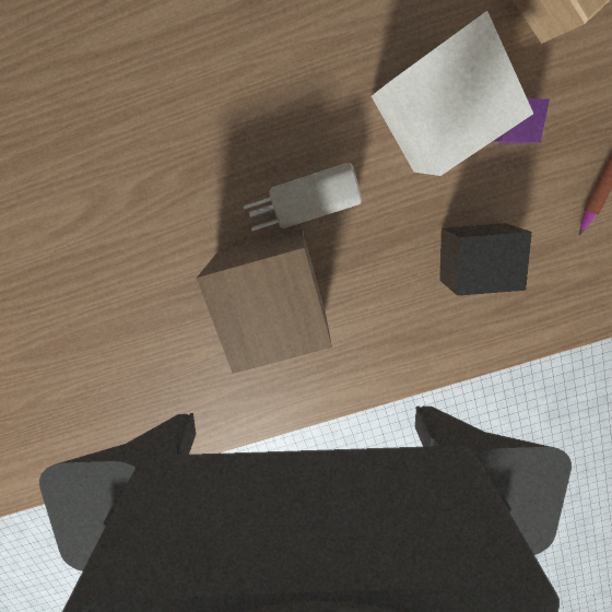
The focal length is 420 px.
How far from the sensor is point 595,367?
109.4cm

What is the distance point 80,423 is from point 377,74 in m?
0.30

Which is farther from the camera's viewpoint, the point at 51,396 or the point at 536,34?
the point at 51,396

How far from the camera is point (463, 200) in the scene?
25.7cm

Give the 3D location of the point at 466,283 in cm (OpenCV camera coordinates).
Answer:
(9.1, -1.3, 24.2)

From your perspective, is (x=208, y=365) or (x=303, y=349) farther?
(x=208, y=365)

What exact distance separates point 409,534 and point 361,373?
8.60 inches

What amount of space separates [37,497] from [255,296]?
10.23 inches

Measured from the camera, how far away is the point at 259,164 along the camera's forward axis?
0.25 meters

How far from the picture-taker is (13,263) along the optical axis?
10.40 inches

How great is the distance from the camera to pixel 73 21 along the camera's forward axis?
222mm

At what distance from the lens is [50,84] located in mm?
231

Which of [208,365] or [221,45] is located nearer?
[221,45]

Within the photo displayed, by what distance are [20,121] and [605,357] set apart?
4.199 ft

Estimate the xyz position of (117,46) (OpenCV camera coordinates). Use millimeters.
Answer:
(-101, -139, 226)

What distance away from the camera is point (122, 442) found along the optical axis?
0.31 meters

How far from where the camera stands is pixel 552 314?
28.4 cm
